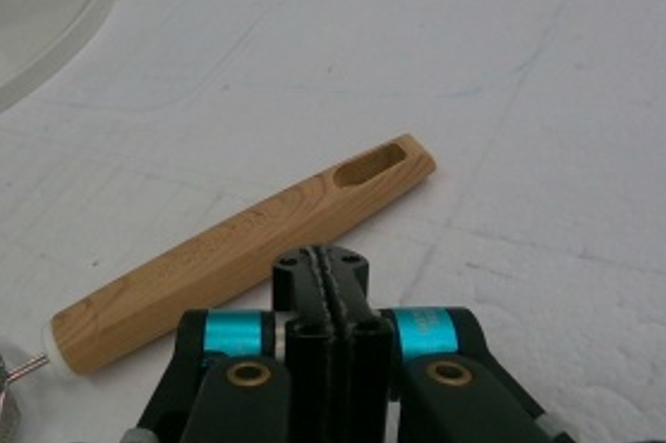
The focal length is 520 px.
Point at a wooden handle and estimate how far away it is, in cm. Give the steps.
Pixel: (216, 264)
Endpoints: (52, 353), (425, 152)
Size in pixels = √((425 - 52)² + (353 - 152)²) = 424 px
Physical size ≈ 11.9 cm
Depth = focal length × physical size / size in pixels = 520 × 11.9 / 424 = 14.6 cm
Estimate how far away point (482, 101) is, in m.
0.170
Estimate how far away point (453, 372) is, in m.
0.071
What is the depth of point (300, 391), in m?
0.077
